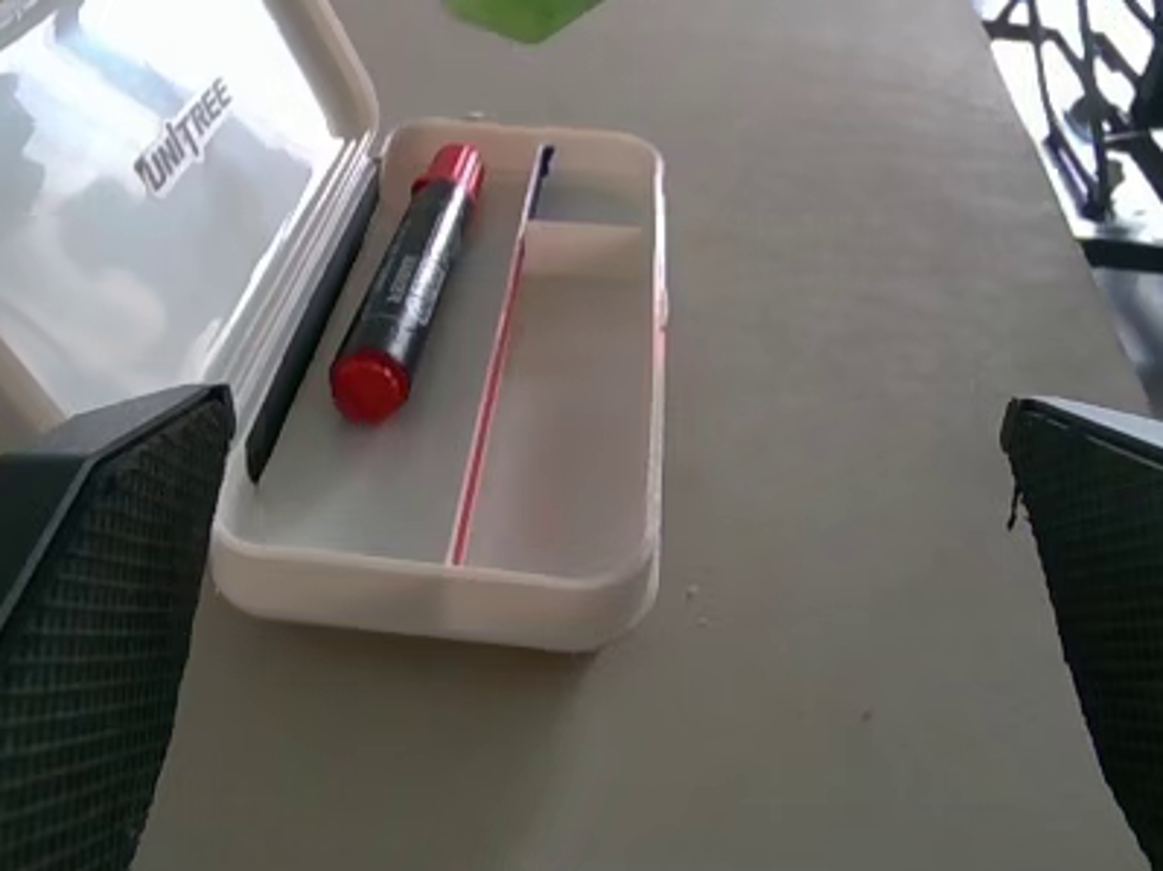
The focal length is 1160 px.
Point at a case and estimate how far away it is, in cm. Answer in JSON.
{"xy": [132, 182], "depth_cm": 23.7}
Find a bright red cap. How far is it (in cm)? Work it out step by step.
Position in the image: (365, 383)
Endpoints: (334, 398), (406, 374)
Size in pixels = √((406 - 334)² + (398 - 374)²) = 76 px
Actual size ≈ 1.7 cm
Depth = focal length · actual size / size in pixels = 1160 · 1.7 / 76 = 25.9 cm
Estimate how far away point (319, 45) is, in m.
0.329
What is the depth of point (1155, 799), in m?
0.078
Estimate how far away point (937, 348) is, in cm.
29.6
